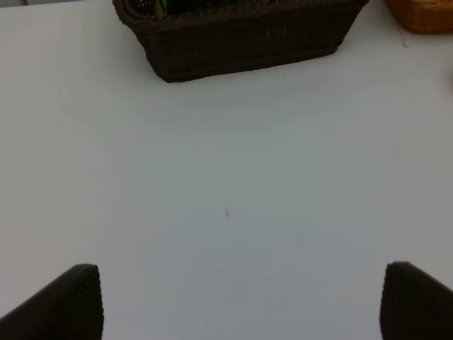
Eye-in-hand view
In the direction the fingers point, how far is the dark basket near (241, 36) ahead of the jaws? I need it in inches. 15.8 inches
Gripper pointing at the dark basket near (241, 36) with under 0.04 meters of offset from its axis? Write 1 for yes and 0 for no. 1
